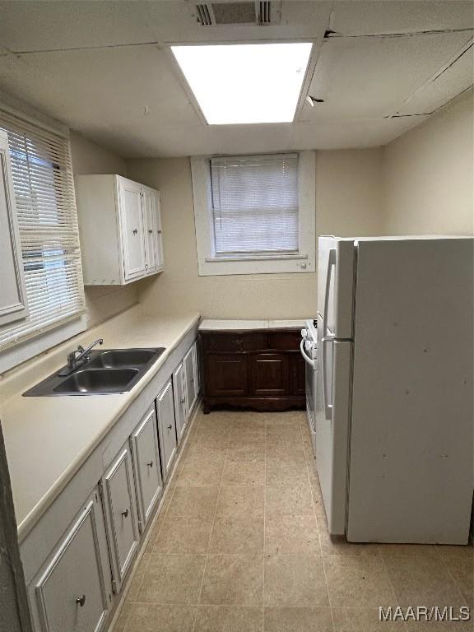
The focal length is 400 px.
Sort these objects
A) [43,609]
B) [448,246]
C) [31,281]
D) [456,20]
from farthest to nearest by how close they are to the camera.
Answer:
1. [31,281]
2. [448,246]
3. [456,20]
4. [43,609]

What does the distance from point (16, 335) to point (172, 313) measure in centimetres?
211

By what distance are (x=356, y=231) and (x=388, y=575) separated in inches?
114

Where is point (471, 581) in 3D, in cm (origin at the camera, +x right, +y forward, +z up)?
(114, 194, -129)

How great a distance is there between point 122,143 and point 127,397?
2.20 meters

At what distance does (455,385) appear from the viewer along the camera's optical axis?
2.02 meters

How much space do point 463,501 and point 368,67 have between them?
7.40 ft

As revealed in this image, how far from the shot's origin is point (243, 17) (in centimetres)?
142

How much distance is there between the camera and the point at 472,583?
1.93m

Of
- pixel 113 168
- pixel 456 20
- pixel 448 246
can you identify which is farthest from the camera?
pixel 113 168

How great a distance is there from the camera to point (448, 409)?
6.71 feet

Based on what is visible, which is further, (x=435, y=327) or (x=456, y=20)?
(x=435, y=327)

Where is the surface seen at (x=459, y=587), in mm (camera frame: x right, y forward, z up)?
(1066, 1915, -1303)

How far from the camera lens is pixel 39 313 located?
7.58ft

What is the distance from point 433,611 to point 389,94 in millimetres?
2632

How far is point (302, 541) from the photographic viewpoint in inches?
88.4

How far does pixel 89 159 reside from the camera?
10.0 feet

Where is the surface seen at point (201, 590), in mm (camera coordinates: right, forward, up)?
(-174, 1939, -1331)

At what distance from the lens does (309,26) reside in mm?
1504

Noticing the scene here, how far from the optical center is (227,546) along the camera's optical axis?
222cm

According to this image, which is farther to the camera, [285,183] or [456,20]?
[285,183]

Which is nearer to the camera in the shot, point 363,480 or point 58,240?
point 363,480

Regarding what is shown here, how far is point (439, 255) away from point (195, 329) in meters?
2.42
